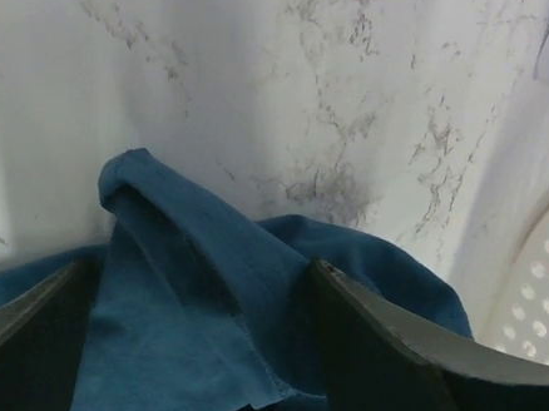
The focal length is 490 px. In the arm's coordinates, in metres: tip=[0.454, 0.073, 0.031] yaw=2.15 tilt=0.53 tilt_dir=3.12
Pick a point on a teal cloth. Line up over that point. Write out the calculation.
Teal cloth: pixel (201, 406)
Spot straight below the gripper: (196, 272)
Gap right in the picture ≈ -0.001 m
Gap up in the picture ≈ -0.049 m
Picture right, in the arm's axes = (cos(yaw), sin(yaw)) = (cos(2.15), sin(2.15)) = (-0.547, 0.837)
Picture up, in the arm's axes = (-sin(yaw), cos(yaw)) = (-0.837, -0.547)
Move = gap right · picture right + gap up · picture up = -0.001 · (-0.547, 0.837) + (-0.049) · (-0.837, -0.547) = (0.042, 0.026) m
Target = tip + move = (0.454, 0.073) + (0.042, 0.026) = (0.496, 0.099) m
Length of the move = √(0.042² + 0.026²) = 0.049 m
Already lined up (within 0.02 m)? 0.049 ≥ 0.02, so no
